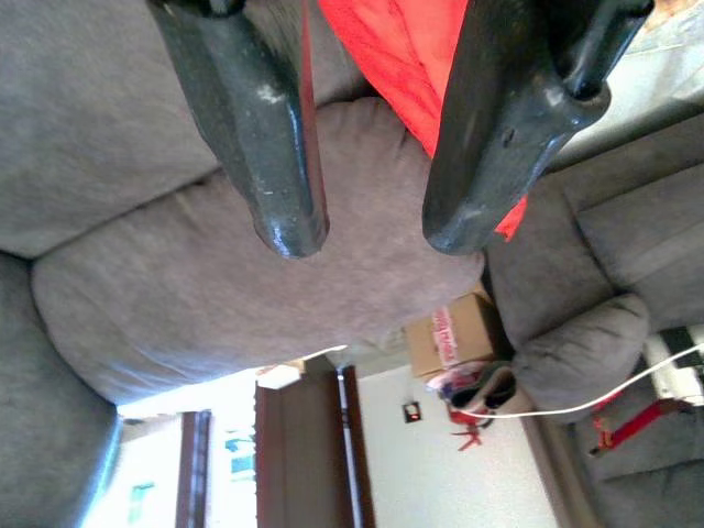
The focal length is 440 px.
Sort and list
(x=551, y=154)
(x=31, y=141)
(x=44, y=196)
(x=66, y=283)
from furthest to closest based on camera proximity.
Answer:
(x=66, y=283) > (x=44, y=196) > (x=31, y=141) > (x=551, y=154)

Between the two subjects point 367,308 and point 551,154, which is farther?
point 367,308

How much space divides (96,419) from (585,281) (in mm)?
931

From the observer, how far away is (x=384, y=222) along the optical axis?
0.406m

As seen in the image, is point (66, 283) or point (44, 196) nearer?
point (44, 196)

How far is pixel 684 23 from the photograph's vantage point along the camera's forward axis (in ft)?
2.817

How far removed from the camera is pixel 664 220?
0.868 meters

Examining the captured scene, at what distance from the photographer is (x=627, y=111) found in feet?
3.389

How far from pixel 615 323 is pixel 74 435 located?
930 mm

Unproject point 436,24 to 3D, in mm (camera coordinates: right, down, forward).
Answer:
(52, -155, 281)

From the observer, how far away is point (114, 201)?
1.566 ft

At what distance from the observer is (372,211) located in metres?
0.402

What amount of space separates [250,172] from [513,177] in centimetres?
4.1

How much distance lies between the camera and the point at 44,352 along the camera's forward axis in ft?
1.827

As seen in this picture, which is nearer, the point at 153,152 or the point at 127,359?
the point at 153,152

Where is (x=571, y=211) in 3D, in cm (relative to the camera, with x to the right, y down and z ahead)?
(49.7, -11.7, 99.7)

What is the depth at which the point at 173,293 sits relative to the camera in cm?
48.7

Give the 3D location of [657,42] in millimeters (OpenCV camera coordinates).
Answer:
(618, -453, 884)

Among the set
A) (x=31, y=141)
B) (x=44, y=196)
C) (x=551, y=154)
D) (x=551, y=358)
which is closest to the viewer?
(x=551, y=154)

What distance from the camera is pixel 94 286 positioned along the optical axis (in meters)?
0.522

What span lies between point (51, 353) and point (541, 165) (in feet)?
2.196

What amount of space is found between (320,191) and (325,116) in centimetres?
35.1

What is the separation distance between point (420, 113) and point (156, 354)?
442mm
